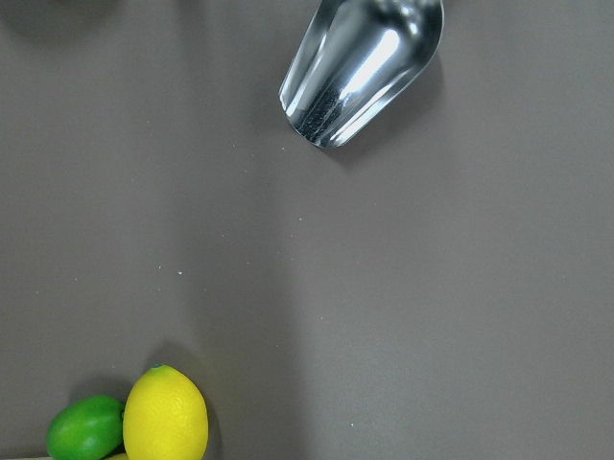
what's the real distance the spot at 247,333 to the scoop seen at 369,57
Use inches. 10.0
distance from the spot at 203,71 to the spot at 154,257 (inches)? 6.8
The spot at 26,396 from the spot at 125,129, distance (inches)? 10.6
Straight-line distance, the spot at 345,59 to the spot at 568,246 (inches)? 9.4
